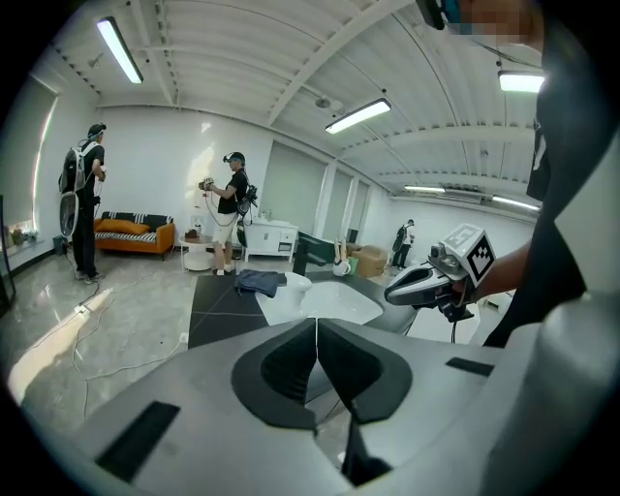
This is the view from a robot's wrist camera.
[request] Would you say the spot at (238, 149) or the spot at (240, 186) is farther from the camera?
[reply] spot at (238, 149)
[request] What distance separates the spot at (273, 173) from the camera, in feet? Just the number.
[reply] 9.5
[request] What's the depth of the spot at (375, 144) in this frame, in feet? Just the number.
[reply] 8.1
